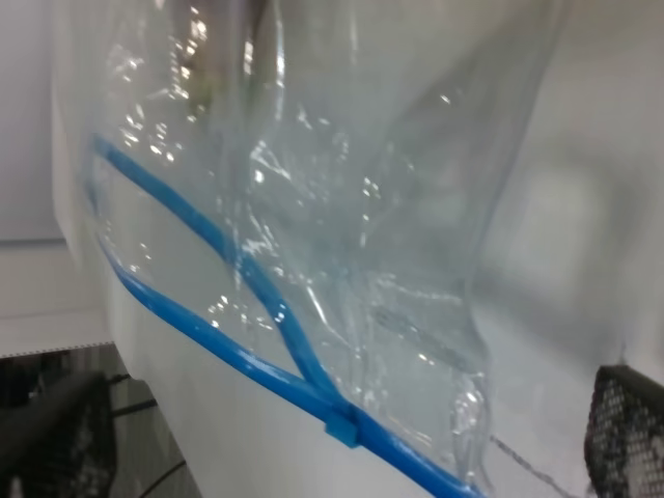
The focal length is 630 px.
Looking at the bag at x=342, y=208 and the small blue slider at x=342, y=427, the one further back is the bag.
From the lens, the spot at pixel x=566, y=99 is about 6.0 inches away.
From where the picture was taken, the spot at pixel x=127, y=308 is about 21.1 inches away.
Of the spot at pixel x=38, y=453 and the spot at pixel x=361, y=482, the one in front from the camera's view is the spot at pixel x=38, y=453.
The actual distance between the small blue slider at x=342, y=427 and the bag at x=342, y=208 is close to 3.5 inches.
